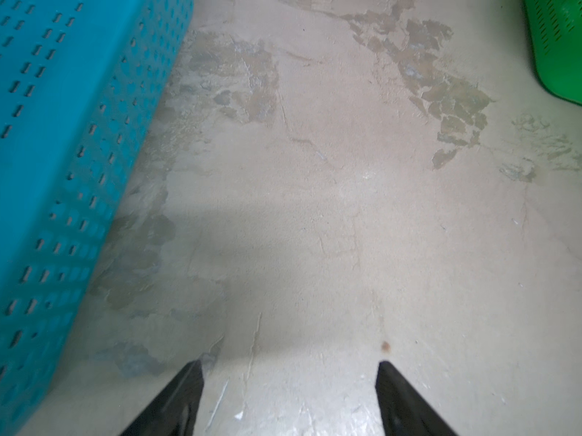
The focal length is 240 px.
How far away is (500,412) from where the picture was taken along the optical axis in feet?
0.59

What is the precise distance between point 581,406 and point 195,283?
305mm

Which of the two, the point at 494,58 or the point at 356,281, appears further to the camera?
the point at 494,58

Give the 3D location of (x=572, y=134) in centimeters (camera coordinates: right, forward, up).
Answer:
(31.3, 27.0, 8.7)

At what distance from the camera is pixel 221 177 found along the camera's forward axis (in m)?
0.18

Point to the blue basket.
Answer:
[30, 150]

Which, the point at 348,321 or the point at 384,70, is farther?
the point at 384,70

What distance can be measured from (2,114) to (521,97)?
460 millimetres

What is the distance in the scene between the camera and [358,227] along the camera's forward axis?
19.1 centimetres

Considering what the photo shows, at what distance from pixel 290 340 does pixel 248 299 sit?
37mm

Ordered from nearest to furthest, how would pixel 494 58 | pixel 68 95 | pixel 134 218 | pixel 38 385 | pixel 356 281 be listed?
pixel 68 95 < pixel 38 385 < pixel 134 218 < pixel 356 281 < pixel 494 58

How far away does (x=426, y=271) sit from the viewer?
19.4 cm

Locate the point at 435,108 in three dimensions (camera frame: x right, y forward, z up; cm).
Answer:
(14.2, 23.7, 10.1)

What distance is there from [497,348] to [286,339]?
0.547 feet

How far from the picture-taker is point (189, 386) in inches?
3.21

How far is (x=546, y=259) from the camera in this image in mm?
222

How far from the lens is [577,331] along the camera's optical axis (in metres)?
0.21

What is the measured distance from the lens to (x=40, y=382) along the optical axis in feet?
0.39
